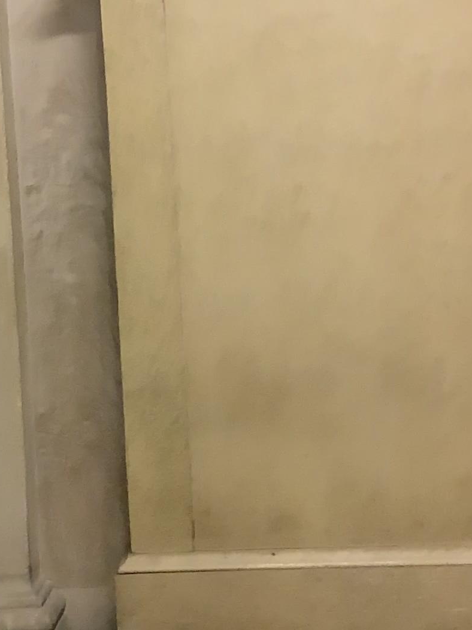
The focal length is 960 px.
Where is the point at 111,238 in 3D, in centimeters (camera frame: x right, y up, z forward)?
(-44, 27, 336)

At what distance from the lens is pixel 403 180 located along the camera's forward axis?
333 cm

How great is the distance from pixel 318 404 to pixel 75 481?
99cm

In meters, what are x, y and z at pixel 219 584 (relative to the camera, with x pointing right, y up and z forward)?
(-0.06, -0.94, 3.37)

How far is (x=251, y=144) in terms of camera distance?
3333 mm

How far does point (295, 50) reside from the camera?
331 centimetres

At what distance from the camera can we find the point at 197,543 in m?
3.43

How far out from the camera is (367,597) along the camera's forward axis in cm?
337

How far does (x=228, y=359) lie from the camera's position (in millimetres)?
3383

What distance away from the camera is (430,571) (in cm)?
337

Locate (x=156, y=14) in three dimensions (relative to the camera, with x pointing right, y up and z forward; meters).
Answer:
(-0.28, 1.05, 3.30)

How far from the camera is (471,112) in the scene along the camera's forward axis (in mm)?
3313

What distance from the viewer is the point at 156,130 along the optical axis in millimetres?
3329

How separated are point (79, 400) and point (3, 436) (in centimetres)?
32
